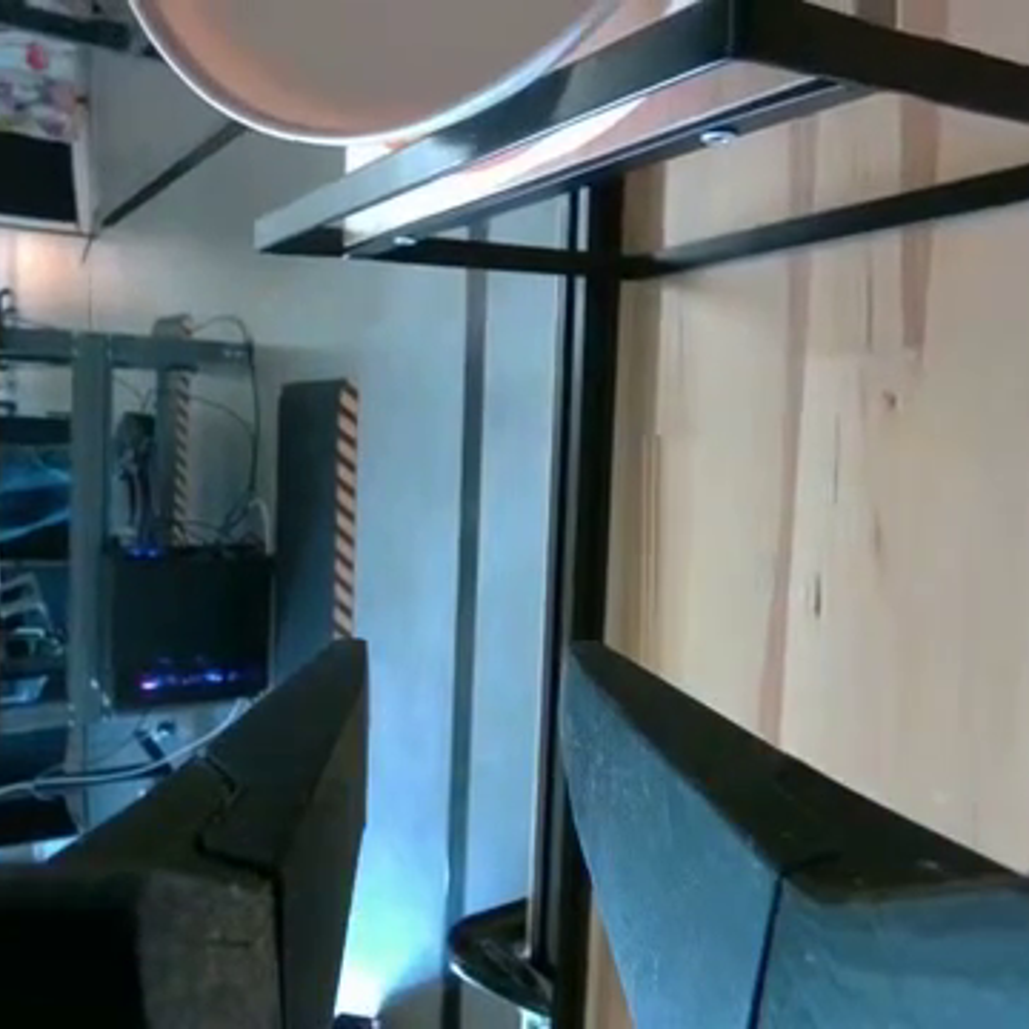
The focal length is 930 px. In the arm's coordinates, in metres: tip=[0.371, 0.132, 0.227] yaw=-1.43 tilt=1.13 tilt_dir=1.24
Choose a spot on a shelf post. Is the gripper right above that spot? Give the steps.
Shelf post: at (584, 515)
Spot straight below the gripper: right of the picture
Gap right in the picture ≈ -0.238 m
Gap up in the picture ≈ 0.046 m
Picture right, in the arm's axes = (cos(yaw), sin(yaw)) = (cos(-1.43), sin(-1.43)) = (0.140, -0.990)
Picture up, in the arm's axes = (-sin(yaw), cos(yaw)) = (0.990, 0.140)
Move = gap right * picture right + gap up * picture up = -0.238 * (0.140, -0.990) + 0.046 * (0.990, 0.140) = (0.012, 0.242) m
Goal = tip + move = (0.371, 0.132) + (0.012, 0.242) = (0.383, 0.374) m
Length of the move = sqrt(0.012^2 + 0.242^2) = 0.242 m
Lined up (within 0.02 m)? 0.242 >= 0.02, so no
